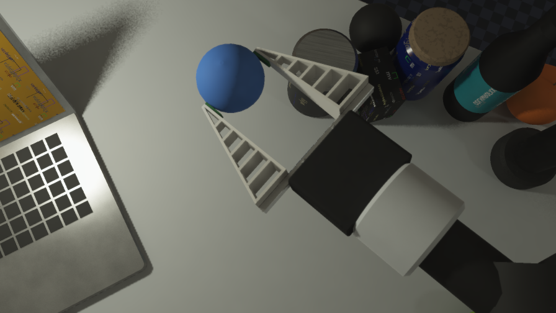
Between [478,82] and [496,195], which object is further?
[496,195]

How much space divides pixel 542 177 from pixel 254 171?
13.78 inches

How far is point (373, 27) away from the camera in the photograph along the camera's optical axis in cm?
63.0

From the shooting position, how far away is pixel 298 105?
0.645 meters

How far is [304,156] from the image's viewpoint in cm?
39.5

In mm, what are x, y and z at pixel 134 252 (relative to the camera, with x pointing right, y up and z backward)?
(-170, -114, -614)

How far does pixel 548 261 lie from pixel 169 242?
42.6 centimetres

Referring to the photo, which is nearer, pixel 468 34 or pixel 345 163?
pixel 345 163

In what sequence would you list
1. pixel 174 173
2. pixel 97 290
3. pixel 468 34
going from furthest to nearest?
1. pixel 174 173
2. pixel 97 290
3. pixel 468 34

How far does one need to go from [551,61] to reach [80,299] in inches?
53.47

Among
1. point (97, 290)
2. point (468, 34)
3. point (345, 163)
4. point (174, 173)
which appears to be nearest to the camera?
point (345, 163)

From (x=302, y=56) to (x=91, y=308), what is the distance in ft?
1.257

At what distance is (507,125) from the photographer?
0.675 meters

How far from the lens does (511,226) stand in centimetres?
64.8

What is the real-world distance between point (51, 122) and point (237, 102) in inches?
13.41

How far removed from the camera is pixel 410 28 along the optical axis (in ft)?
1.873

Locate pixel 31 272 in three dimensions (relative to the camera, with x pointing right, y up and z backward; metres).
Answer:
(-0.289, -0.136, -0.606)

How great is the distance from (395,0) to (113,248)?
1.133 m

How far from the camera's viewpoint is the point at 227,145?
1.360 ft

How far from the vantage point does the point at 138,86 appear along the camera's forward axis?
67.1 cm

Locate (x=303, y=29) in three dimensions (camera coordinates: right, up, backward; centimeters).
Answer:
(3.5, 17.1, -69.5)

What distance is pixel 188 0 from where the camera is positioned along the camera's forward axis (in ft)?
2.292
